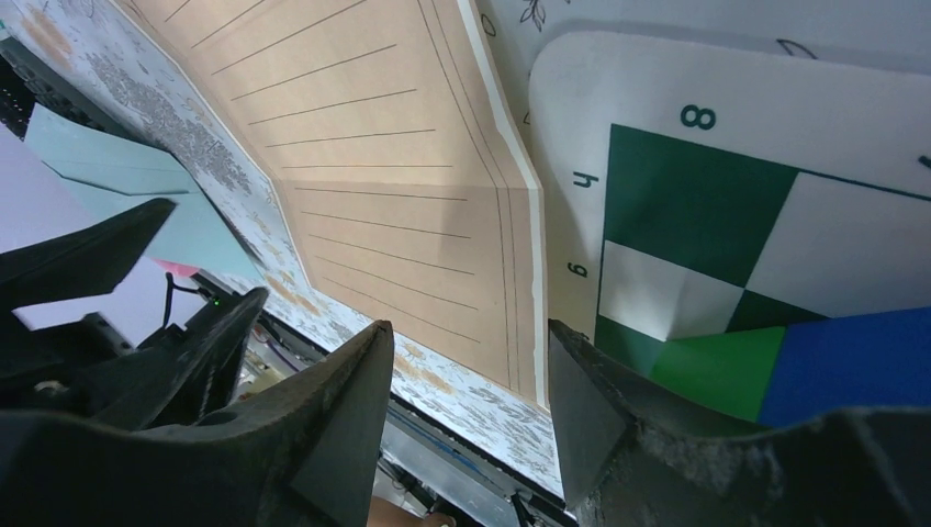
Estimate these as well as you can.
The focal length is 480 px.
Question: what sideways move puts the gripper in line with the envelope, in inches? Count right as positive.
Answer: -11.4

